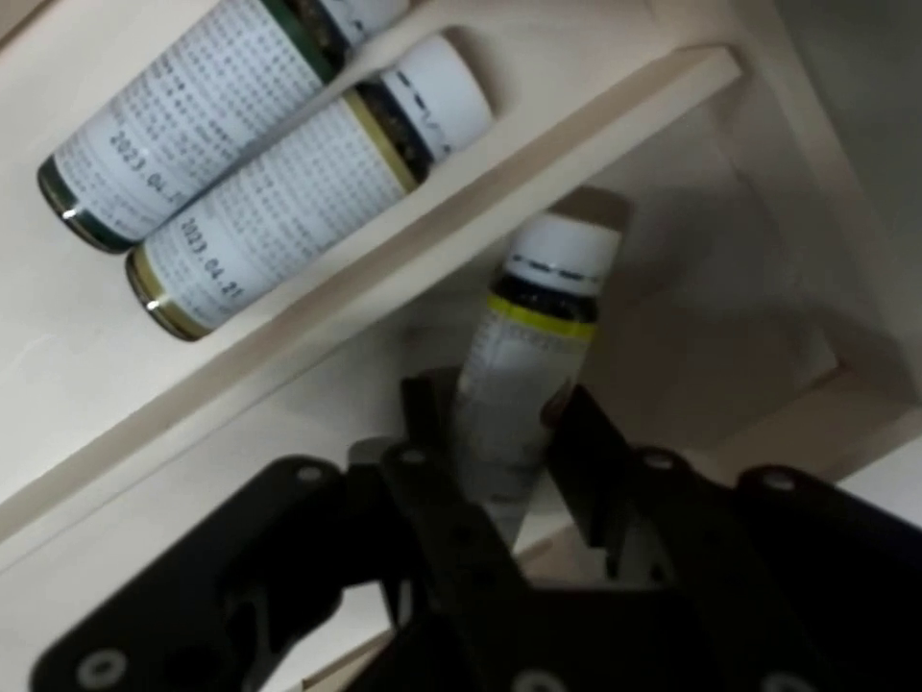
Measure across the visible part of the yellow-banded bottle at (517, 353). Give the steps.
Real size ≈ 2.3 cm
Endpoints: (472, 337), (577, 376)
Apparent size = √((577 − 472)² + (376 − 337)²) = 112 px
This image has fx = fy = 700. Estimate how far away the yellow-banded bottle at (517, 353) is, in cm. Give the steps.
Depth = focal length × real size / apparent size = 700 × 2.3 / 112 = 14.4 cm
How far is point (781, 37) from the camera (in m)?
0.128
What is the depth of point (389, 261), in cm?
14.7
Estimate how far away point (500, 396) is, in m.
0.145
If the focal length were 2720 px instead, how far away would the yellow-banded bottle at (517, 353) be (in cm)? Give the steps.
Depth = focal length × real size / apparent size = 2720 × 2.3 / 112 = 55.9 cm
